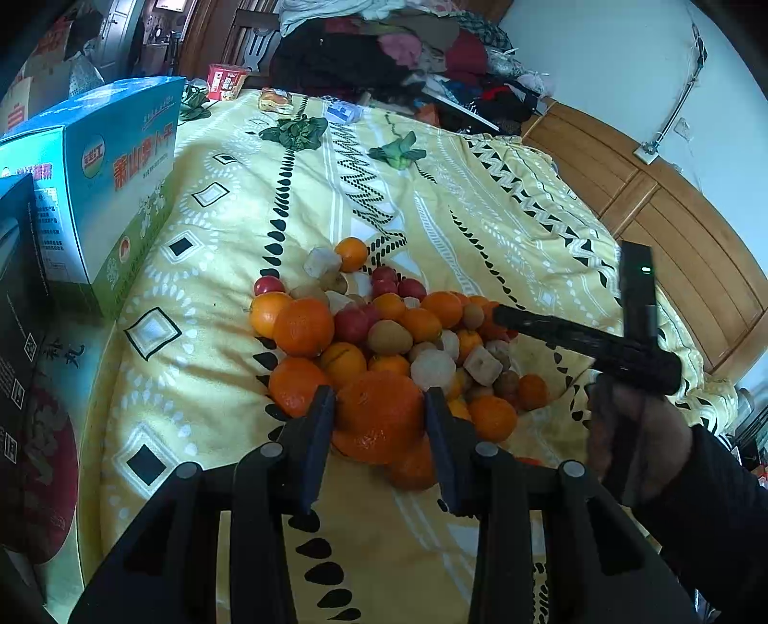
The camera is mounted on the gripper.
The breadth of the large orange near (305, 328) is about 4.0 cm.
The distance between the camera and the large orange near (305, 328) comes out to 18.1 cm.
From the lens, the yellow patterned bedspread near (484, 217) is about 56.1 cm away.
